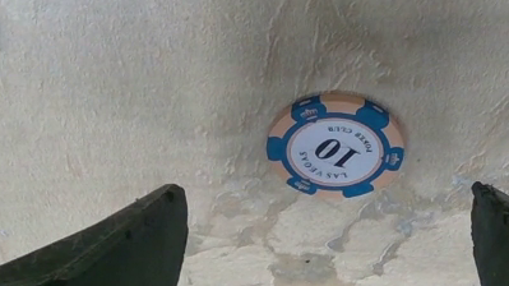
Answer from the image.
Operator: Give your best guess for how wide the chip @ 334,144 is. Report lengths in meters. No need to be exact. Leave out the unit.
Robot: 0.04
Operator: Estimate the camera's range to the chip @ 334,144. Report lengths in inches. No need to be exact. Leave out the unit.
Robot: 6
